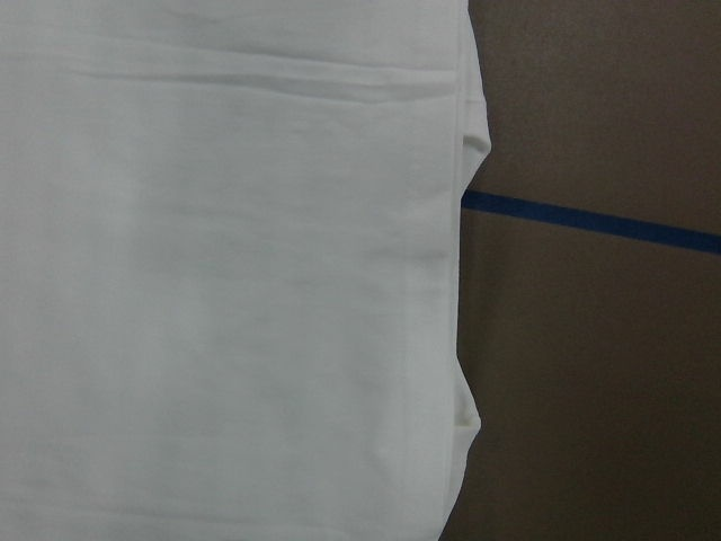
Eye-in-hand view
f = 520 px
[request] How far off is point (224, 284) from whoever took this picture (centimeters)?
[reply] About 27.5 cm.
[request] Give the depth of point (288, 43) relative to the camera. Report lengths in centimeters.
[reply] Its depth is about 28.4 cm.
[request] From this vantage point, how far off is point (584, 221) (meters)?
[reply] It's about 0.278 m away.
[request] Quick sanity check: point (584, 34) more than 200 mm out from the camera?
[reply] Yes
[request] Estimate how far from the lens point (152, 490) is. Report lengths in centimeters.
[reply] Roughly 27.1 cm.
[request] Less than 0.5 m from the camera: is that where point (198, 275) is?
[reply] Yes
